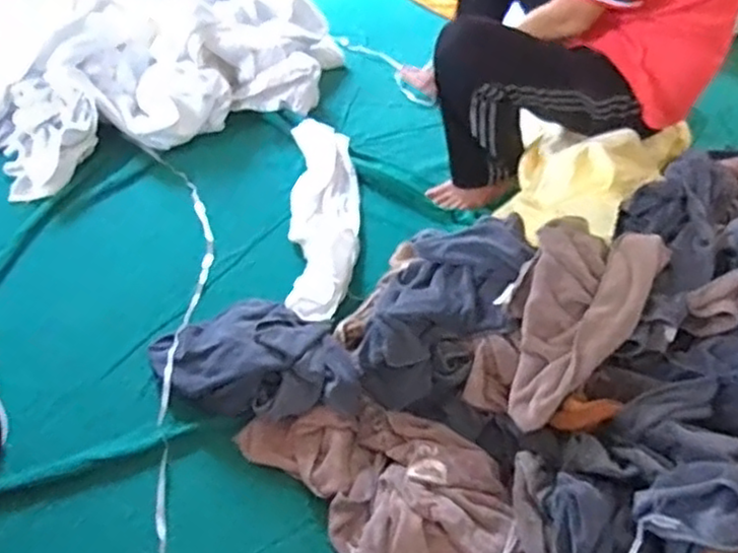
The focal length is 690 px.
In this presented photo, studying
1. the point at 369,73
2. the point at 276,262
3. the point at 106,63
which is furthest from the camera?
the point at 369,73

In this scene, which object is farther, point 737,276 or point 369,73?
point 369,73

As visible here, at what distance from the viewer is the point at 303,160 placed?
4.816 feet

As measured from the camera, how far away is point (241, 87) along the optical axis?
1.58m

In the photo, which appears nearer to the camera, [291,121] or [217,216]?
[217,216]

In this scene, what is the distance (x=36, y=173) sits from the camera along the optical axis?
135.3 centimetres

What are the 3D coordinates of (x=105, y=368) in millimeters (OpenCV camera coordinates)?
(-404, 139, 1046)

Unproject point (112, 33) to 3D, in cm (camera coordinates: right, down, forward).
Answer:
(-60.9, -57.4, 155.8)

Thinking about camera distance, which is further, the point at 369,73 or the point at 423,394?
the point at 369,73

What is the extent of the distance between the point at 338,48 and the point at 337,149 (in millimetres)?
527

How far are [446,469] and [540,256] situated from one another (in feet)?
1.01

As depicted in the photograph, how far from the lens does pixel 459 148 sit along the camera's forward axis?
1.31m

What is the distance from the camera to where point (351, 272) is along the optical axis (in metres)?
1.21

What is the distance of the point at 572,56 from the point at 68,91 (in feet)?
3.47

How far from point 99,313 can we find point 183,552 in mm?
451

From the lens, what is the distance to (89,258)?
123.3 centimetres

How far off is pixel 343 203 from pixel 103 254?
46.6 centimetres

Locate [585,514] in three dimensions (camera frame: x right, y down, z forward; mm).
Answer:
(230, 254, 791)

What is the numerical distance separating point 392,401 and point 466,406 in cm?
10.1

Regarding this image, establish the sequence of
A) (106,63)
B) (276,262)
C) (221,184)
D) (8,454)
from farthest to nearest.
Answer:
(106,63) → (221,184) → (276,262) → (8,454)

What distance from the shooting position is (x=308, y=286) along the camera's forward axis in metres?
1.18

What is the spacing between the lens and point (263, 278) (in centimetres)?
121.2

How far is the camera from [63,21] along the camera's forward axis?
4.952 feet
